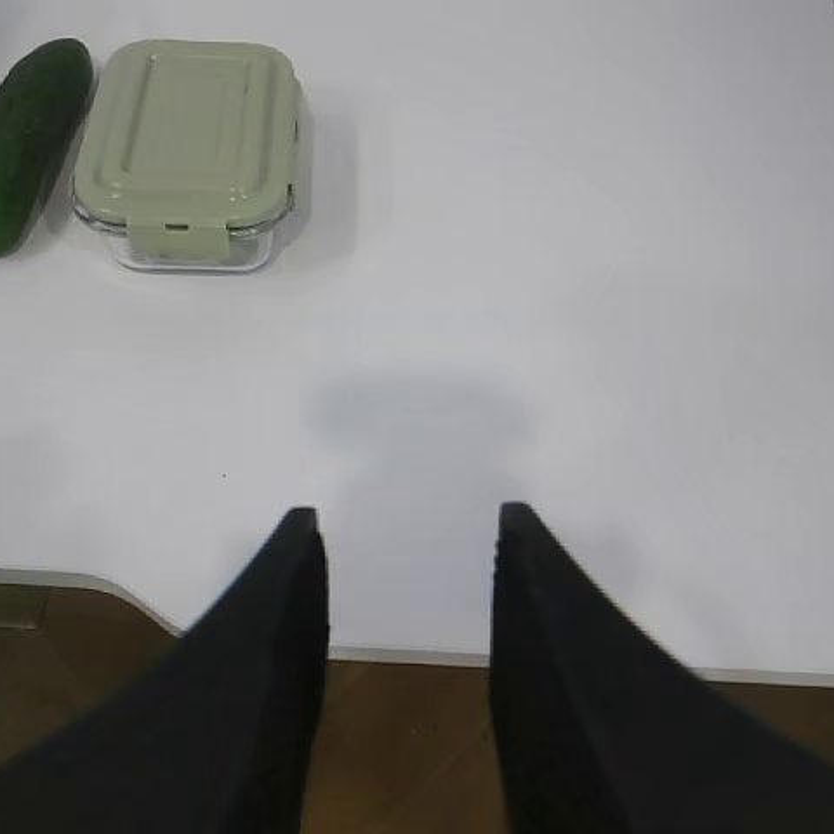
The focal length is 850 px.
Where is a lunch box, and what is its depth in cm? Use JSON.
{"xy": [188, 155], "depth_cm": 41.6}
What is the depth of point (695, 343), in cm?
44.2
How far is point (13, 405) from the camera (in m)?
0.392
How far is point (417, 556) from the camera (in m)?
0.364
